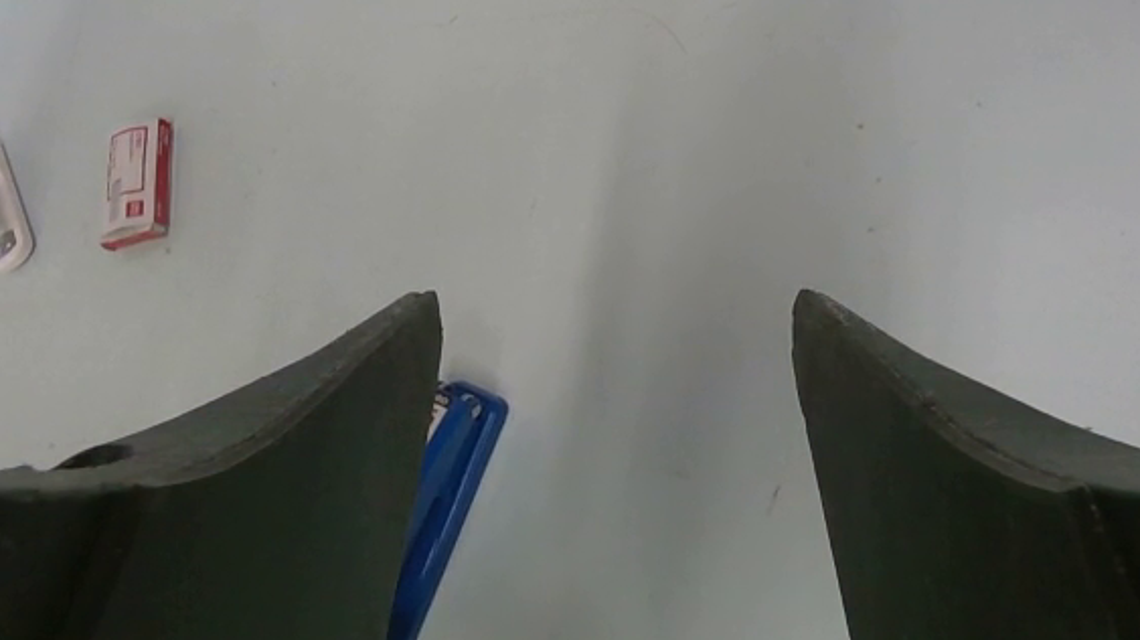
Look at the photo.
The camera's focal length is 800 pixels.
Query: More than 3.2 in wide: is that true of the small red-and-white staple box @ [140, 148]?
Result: No
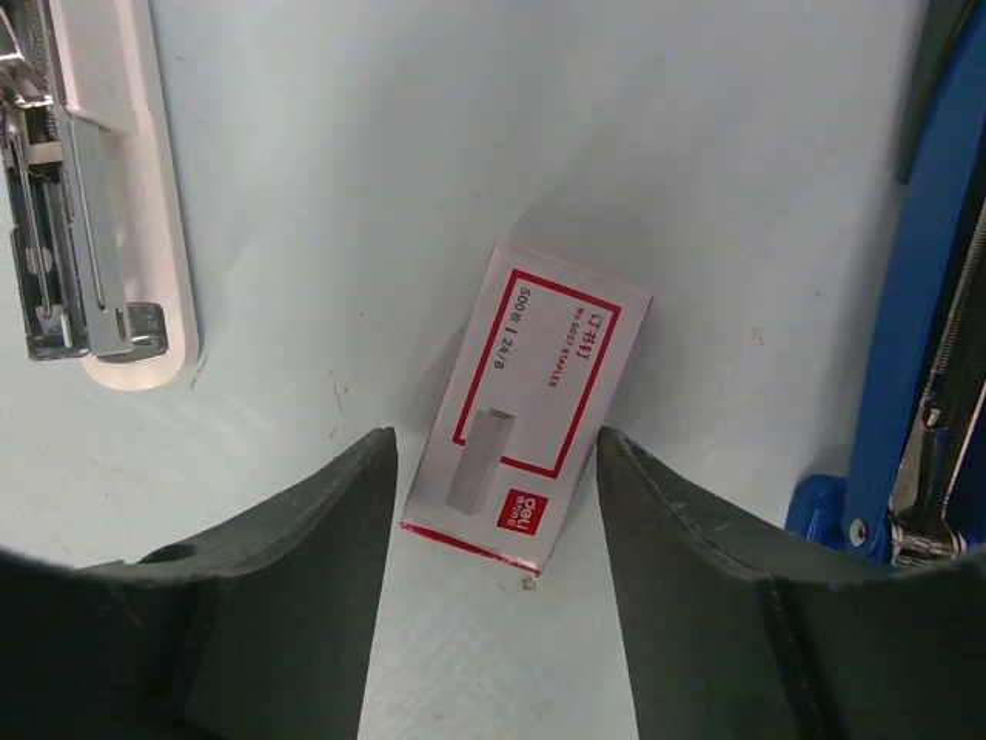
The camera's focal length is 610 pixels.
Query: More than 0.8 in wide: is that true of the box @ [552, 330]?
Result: Yes
